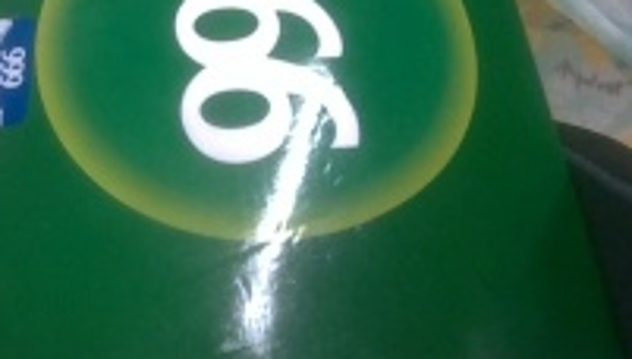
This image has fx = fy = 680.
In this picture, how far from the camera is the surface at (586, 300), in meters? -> 0.076
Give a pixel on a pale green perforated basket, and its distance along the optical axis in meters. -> Not in this picture.
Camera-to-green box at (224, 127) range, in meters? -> 0.072
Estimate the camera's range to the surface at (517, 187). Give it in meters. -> 0.077
